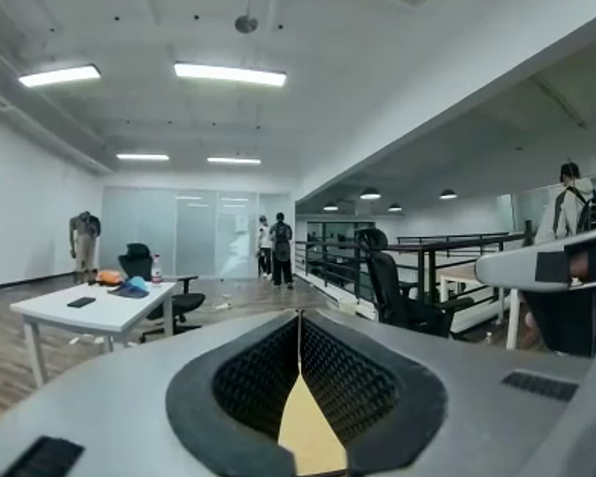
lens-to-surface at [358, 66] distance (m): 2.8
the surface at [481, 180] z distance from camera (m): 5.9
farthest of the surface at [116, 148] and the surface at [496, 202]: surface at [496, 202]
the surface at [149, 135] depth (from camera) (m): 4.9
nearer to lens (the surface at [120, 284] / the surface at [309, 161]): surface at [120, 284]
